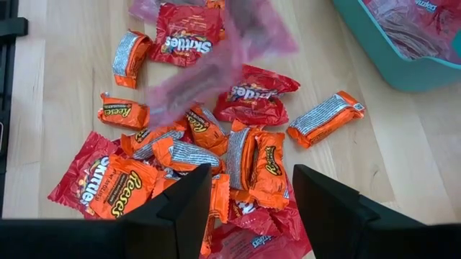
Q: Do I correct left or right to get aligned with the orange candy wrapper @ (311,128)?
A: It's right for the orange candy wrapper @ (311,128).
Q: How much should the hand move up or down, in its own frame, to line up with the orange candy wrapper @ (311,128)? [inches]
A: Move 0.8 in down.
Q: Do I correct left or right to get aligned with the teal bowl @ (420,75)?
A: It's right for the teal bowl @ (420,75).
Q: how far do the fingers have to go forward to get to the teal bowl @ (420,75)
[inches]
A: Looks like 4.1 in.
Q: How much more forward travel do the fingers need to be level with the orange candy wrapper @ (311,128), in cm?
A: 11.7 cm or so.
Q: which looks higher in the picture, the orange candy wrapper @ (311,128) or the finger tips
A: In the picture, the orange candy wrapper @ (311,128) appears higher than the finger tips.
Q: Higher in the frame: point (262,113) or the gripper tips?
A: In the frame, point (262,113) appears higher than the gripper tips.
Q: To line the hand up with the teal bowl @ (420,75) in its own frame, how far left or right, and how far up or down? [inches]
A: You'd move 5.9 in right and 1.3 in up.
